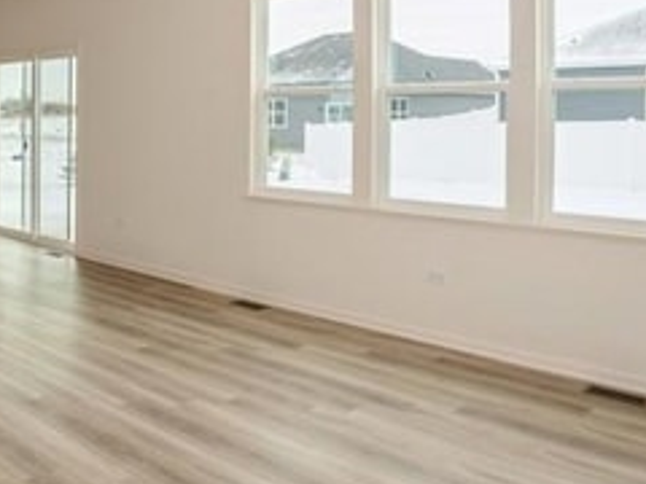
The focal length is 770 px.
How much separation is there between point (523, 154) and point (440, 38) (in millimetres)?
872

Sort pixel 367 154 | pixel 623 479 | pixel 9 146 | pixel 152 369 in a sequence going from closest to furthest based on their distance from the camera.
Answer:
pixel 623 479 → pixel 152 369 → pixel 367 154 → pixel 9 146

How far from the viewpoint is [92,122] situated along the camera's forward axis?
6.88 meters

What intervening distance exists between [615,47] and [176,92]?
3.25 metres

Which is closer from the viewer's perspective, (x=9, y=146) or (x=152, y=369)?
(x=152, y=369)

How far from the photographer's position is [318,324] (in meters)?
5.29

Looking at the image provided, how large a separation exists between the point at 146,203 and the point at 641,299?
3806 millimetres

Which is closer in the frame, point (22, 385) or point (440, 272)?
point (22, 385)

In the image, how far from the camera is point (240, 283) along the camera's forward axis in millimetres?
5884

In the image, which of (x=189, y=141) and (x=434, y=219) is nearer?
(x=434, y=219)

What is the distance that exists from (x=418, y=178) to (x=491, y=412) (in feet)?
5.26

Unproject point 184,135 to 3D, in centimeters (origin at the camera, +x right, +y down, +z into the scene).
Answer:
(-114, -86, 611)

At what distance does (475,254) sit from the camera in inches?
187

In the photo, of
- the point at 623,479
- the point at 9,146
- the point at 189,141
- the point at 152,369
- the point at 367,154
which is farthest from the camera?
the point at 9,146

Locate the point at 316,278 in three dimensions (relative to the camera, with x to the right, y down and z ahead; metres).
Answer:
(-0.09, 0.22, 5.45)

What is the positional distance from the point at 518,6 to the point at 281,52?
69.9 inches

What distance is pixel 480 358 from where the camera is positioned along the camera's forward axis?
474 cm

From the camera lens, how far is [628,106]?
429 centimetres

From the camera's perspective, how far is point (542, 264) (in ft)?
14.9

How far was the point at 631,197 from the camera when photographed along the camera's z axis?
14.3 feet

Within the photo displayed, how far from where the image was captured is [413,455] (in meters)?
3.41

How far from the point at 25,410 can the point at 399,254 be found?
2.49 metres

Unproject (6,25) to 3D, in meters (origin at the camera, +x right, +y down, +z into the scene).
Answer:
(-3.47, -2.37, 7.75)
